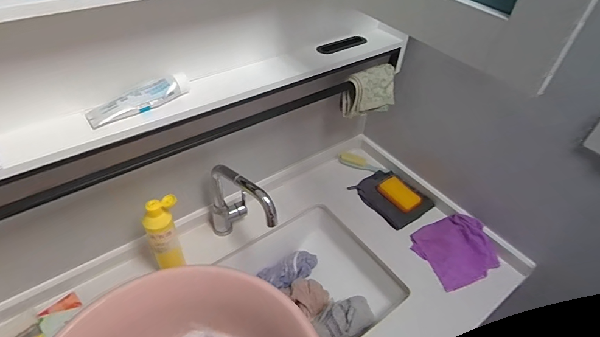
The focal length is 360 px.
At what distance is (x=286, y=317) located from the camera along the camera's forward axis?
1.925 ft

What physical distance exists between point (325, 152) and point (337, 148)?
0.041m

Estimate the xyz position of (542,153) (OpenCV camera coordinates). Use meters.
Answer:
(0.438, -0.027, 0.659)

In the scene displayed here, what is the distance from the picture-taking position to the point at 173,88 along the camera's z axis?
610 mm

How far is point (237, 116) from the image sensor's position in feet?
2.689

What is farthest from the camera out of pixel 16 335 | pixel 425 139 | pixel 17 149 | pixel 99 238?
pixel 425 139

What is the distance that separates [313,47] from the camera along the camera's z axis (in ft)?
2.558

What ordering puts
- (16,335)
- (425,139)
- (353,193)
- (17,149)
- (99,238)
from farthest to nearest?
(353,193), (425,139), (99,238), (16,335), (17,149)

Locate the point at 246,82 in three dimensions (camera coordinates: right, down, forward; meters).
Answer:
(-0.110, -0.179, 0.757)

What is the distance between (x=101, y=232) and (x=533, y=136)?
898 mm

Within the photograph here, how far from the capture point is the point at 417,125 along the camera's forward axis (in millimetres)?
913

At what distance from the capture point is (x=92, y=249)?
0.819 metres

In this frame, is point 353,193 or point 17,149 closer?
point 17,149

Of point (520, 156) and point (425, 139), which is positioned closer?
point (520, 156)

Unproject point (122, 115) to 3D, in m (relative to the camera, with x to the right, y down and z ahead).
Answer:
(-0.279, -0.083, 0.573)

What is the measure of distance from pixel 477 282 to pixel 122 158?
80.0 centimetres

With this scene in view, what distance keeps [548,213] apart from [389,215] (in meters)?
0.350

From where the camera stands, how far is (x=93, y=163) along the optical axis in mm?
666

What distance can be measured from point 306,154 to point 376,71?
1.121 feet

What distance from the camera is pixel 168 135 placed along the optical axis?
2.497 feet

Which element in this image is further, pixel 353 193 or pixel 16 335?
pixel 353 193

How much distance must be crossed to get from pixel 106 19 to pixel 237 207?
1.582 ft

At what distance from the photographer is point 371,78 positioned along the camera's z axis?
2.778 ft
